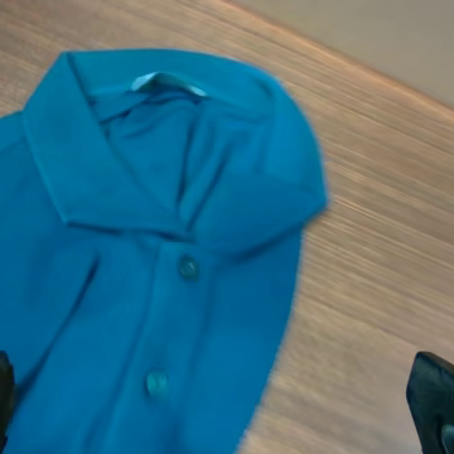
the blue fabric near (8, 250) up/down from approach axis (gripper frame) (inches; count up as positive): -1.6
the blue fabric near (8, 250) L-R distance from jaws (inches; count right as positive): -4.5
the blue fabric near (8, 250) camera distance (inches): 9.0
